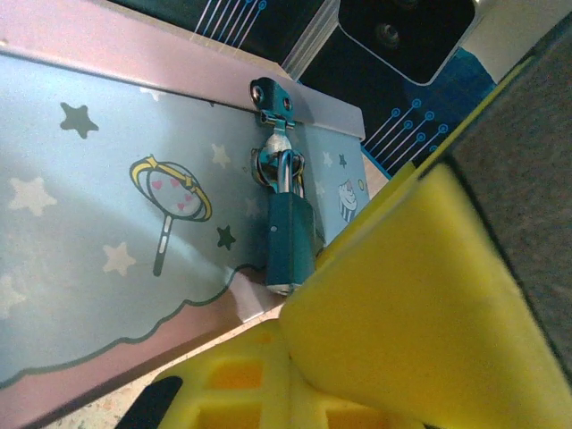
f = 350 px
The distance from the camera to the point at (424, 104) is 0.689 meters.
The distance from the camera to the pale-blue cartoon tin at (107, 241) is 0.072 meters.
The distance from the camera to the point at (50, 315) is 0.061 meters.
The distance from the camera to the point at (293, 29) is 0.742 meters.
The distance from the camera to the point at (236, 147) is 0.108 meters.
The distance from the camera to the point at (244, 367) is 0.071 meters.
